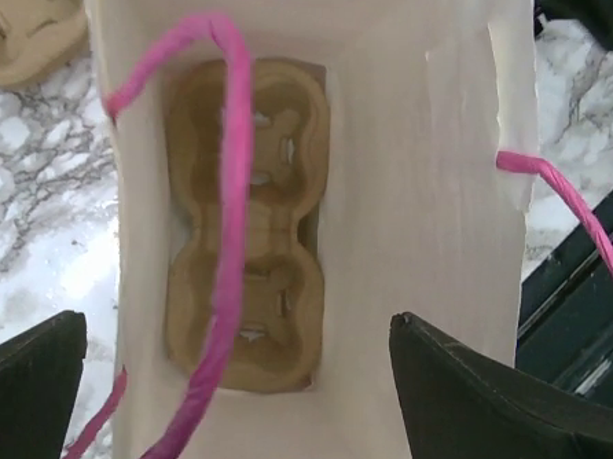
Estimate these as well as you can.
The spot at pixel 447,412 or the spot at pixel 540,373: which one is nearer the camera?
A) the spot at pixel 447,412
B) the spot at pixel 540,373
A) the spot at pixel 447,412
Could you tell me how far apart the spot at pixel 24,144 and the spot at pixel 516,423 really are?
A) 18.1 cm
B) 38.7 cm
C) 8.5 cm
B) 38.7 cm
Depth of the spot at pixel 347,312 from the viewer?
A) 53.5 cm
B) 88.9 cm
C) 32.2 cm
C) 32.2 cm
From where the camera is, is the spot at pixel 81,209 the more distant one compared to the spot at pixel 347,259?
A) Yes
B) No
A) Yes
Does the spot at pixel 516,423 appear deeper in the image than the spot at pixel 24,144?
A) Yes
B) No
B) No
